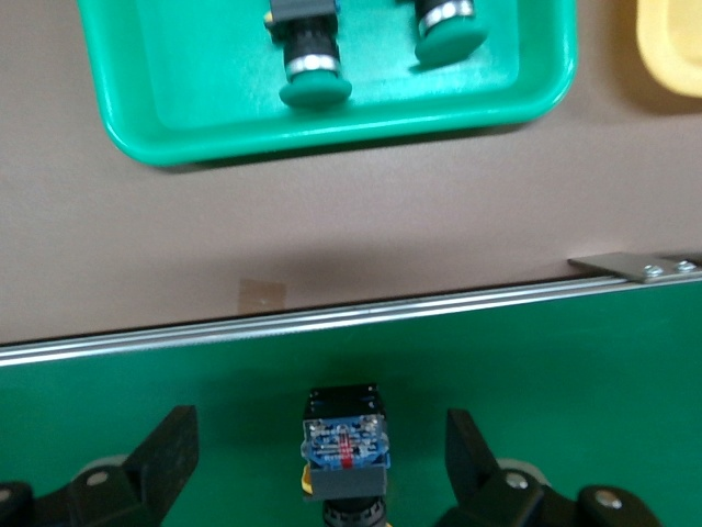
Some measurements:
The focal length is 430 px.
depth from camera for the spot at pixel (125, 418)
20.2 centimetres.

camera to the spot at pixel (572, 170) longer than camera to the button @ (344, 446)? Write 1 for yes and 0 for no.
1

Could you estimate how far the spot at pixel (366, 384) is from the camera?
19.6 centimetres.

Which sits closer to the camera, the spot at pixel (242, 43) or the spot at pixel (418, 511), in this frame?
The spot at pixel (418, 511).

The spot at pixel (125, 418) is how far from the button @ (344, 446)?
11.2 centimetres.

